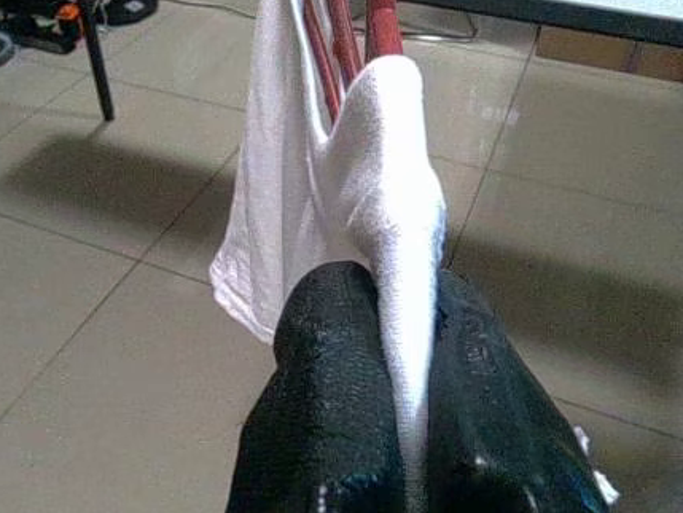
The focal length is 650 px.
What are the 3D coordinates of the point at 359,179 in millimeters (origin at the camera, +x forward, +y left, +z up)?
(86, -2, 10)

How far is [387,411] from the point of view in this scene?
0.208 ft

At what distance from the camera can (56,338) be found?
3.527 feet

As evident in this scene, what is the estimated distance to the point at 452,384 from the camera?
65 mm

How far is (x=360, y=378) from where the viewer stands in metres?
0.065

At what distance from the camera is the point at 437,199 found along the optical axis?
80mm

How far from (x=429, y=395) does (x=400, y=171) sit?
1.10 inches

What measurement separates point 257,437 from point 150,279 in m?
1.158

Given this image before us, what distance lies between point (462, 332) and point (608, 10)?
427mm

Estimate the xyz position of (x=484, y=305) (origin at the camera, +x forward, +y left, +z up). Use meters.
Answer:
(0.079, -0.017, -0.006)

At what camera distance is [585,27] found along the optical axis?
0.441 metres

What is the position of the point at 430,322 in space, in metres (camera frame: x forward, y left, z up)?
(0.072, -0.010, -0.007)

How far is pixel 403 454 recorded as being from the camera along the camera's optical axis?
65 millimetres

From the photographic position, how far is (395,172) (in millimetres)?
80

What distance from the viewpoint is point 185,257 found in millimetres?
1213
